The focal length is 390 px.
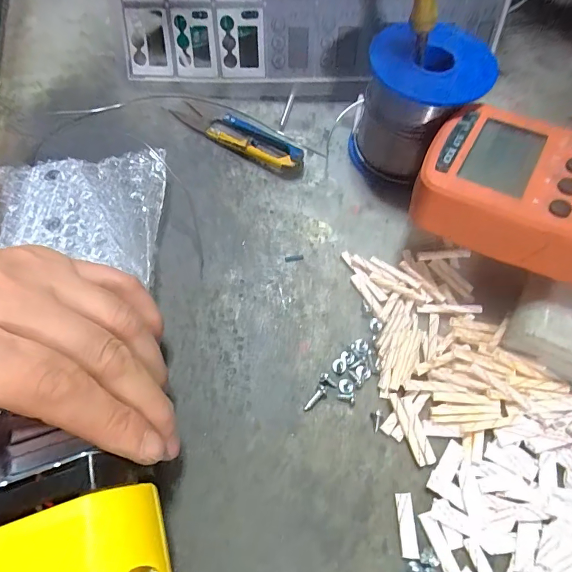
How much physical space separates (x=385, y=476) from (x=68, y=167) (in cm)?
23.2

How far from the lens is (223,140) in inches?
10.00

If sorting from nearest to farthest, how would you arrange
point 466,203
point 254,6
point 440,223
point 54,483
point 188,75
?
point 54,483
point 466,203
point 440,223
point 254,6
point 188,75

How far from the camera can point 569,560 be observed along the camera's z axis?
0.506 feet

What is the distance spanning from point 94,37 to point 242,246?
0.708ft

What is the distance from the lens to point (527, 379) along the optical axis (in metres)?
0.184

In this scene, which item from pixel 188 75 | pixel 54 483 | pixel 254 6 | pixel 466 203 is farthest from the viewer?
pixel 188 75

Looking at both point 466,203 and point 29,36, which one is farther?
point 29,36

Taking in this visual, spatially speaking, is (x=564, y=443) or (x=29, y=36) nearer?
(x=564, y=443)

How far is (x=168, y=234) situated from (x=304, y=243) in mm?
78

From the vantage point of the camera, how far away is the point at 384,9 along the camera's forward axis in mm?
248

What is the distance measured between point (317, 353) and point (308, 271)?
4.6cm

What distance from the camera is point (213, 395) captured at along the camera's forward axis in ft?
0.606

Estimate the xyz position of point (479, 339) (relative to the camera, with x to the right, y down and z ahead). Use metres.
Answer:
(0.097, 0.027, 0.196)

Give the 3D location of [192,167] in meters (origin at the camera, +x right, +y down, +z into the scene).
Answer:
(-0.059, -0.075, 0.249)

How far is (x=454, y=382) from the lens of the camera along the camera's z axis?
7.33 inches

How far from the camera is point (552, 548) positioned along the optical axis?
157 millimetres

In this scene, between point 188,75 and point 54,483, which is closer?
point 54,483

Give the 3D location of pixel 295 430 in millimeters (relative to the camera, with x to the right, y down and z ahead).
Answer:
(4, 66, 179)

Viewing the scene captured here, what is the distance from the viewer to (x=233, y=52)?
0.260 meters

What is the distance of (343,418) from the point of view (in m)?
0.183

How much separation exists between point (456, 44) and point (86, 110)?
23.3 cm

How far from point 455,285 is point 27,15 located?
372mm
